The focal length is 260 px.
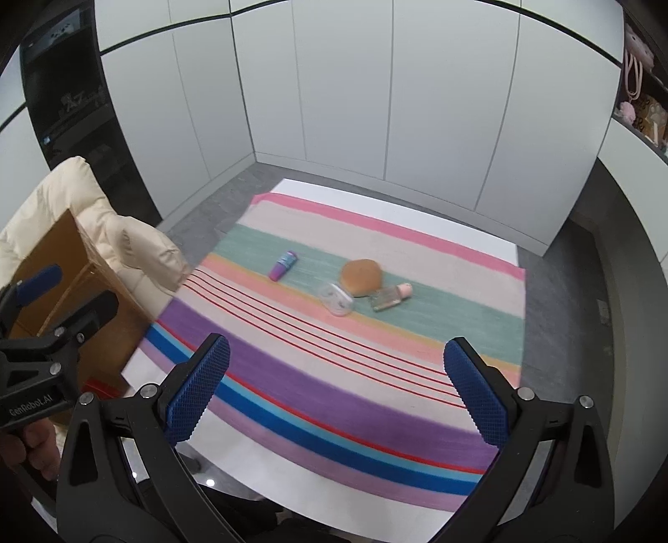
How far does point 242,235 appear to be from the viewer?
18.31 inches

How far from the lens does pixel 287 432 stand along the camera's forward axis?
25.3 cm

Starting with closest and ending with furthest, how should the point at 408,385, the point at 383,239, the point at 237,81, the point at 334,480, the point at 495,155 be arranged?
the point at 334,480 < the point at 408,385 < the point at 383,239 < the point at 495,155 < the point at 237,81

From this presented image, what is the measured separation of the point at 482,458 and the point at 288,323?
0.324m

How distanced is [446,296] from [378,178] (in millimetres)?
989

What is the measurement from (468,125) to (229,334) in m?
1.044

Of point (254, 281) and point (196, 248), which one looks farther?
point (196, 248)

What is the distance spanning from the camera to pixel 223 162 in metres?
1.348

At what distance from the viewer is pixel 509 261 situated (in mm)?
405

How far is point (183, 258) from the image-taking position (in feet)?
1.364

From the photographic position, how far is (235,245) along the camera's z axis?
448 millimetres

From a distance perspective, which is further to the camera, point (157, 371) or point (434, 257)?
point (434, 257)

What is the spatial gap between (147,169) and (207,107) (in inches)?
18.07

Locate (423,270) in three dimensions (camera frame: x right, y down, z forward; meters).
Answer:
(0.144, 0.012, 0.402)

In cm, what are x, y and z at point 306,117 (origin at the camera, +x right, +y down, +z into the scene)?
(-14.7, -74.4, 116.6)

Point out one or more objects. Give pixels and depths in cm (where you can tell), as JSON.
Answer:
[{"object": "pink cap", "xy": [406, 290], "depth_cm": 35.3}, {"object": "striped cloth", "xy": [334, 388], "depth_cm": 29.0}, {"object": "cream padded chair", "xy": [125, 246], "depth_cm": 42.2}, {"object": "purple tube", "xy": [282, 265], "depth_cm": 39.8}, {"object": "open cardboard box", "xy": [62, 267]}, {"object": "clear plastic case", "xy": [336, 301]}]

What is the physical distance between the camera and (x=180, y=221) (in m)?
1.234

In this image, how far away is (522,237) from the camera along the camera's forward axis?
99.5 centimetres
